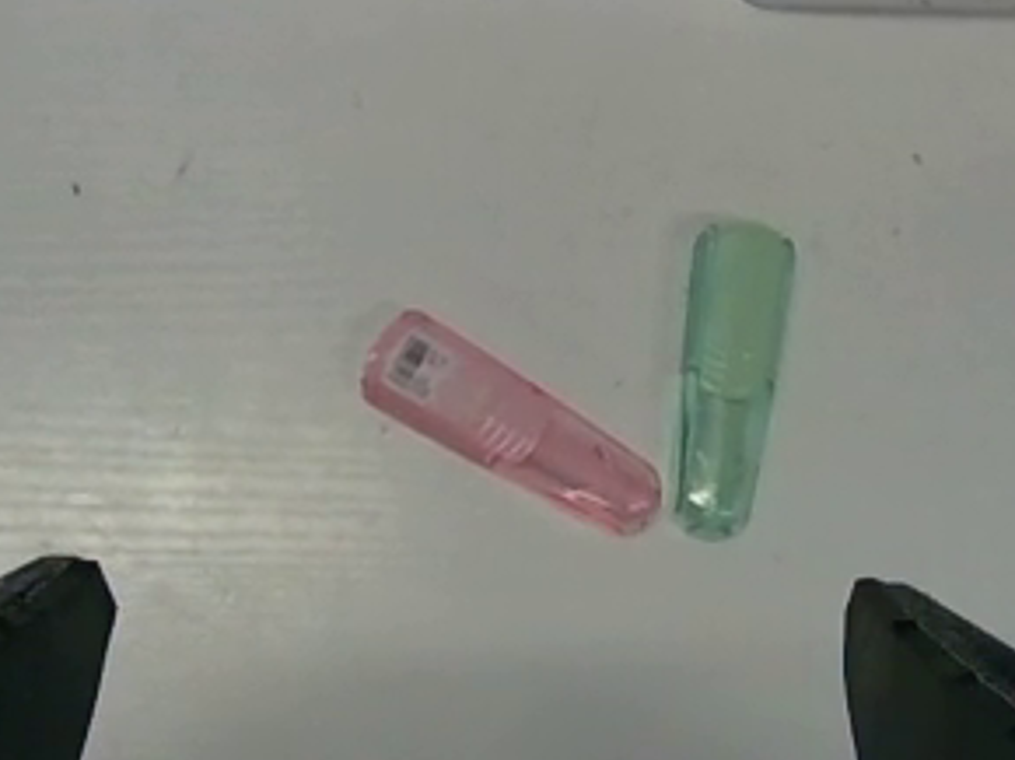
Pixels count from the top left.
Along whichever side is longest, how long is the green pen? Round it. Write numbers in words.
Eight centimetres
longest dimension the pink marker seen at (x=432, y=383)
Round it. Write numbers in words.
Nine centimetres
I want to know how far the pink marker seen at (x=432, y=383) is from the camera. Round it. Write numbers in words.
Thirty-five centimetres
